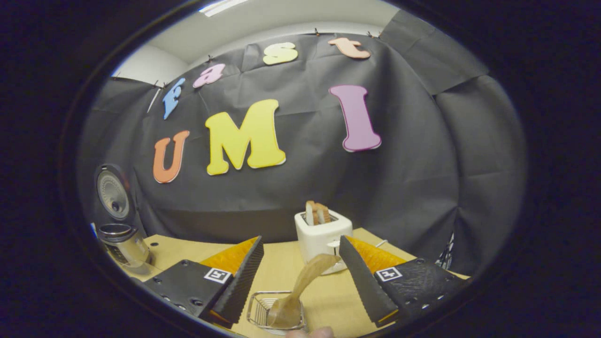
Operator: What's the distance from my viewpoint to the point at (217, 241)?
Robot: Maybe 59.5 cm.
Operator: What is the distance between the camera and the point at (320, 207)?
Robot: Around 42.8 cm.
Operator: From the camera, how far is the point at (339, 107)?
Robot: It's roughly 52.6 cm from the lens.
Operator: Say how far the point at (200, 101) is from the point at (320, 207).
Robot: I'd say 87.5 cm.
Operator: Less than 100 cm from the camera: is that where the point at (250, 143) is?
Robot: yes
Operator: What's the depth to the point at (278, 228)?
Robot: It's 57.8 cm away.
